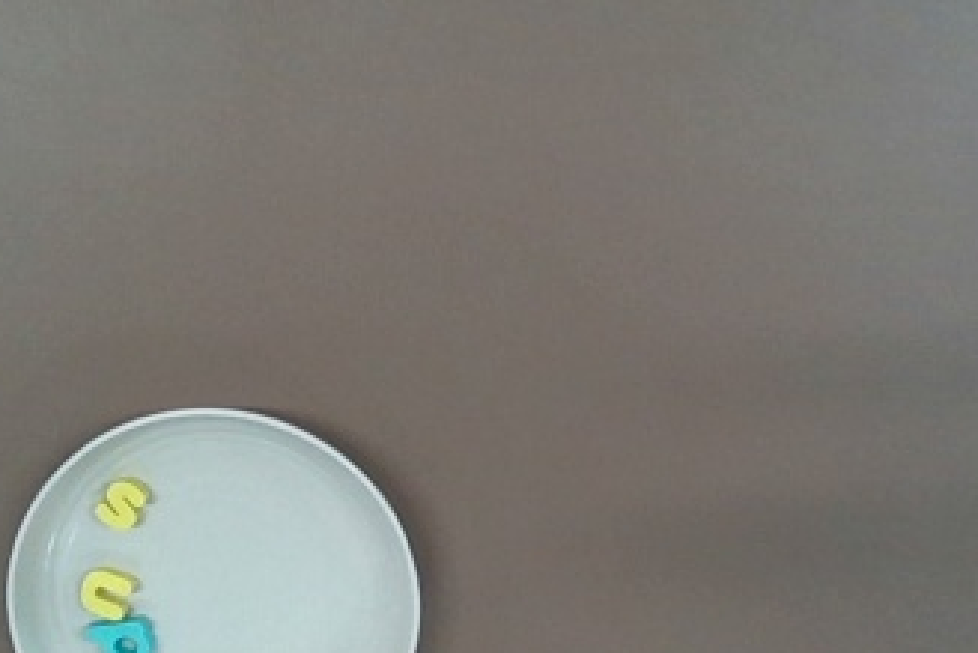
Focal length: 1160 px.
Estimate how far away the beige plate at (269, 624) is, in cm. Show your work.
Physical size: about 19.8 cm
Edges: (7, 602), (418, 602)
Size in pixels = 418 - 7 = 411 px
Distance = focal length * physical size / size in pixels = 1160 * 19.8 / 411 = 55.9 cm
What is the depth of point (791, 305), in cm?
55.3
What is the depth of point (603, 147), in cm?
53.8
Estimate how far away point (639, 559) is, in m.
0.576
